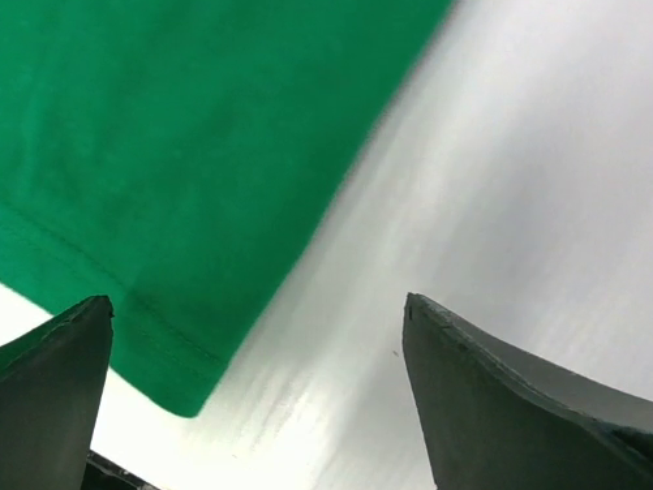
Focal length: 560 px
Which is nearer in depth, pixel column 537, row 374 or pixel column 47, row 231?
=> pixel column 537, row 374
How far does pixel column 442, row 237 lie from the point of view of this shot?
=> roughly 16.1cm
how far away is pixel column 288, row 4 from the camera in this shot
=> roughly 14.8cm
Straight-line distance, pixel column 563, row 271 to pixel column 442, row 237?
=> roughly 3.3cm
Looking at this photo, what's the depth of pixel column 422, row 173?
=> roughly 15.8cm
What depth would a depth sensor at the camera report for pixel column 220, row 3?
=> roughly 14.9cm
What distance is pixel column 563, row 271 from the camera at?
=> roughly 16.1cm
